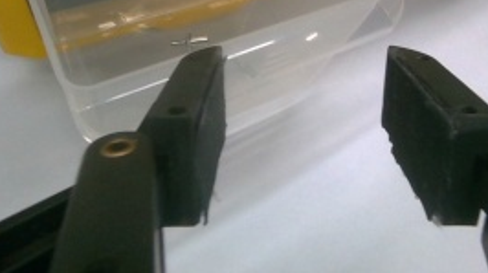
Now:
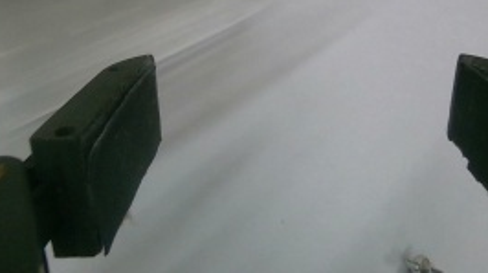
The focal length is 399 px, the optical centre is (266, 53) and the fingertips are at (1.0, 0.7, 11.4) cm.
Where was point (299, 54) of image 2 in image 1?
[335, 142]
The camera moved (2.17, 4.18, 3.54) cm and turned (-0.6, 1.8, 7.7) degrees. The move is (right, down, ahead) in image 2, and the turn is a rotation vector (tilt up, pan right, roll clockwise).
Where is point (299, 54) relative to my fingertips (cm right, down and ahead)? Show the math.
In image 1: (335, 142)
Lens distortion: small
Corrected for the turn = (335, 142) rotated by (0.6, -1.8, -7.7) degrees = (333, 128)
Disparity in y = 128 - 54 = 74 px
Pixels from centre = 128 - 53 = 75 px
Depth = (focal length · move down - pixels from centre · move ahead) / disparity = (399 · 4.18 - 75 · 3.54) / 74 = (1667.82 - 265.5) / 74 = 1402.32 / 74 = 19.0 cm
Right of the camera = (x - centre x) · depth / focal length = (299 - 266) · 19.0 / 399 = 1.6 cm
Down from the camera = (y - centre y) · depth / focal length = (54 - 53) · 19.0 / 399 = 0.0 cm
Offset = (right, down, depth) - fingertips = (1.6, 0.0, 19.0) - (1.0, 0.7, 11.4) = (0.6, -0.7, 7.6) cm
If I closed now, would that point be between the fingertips? no
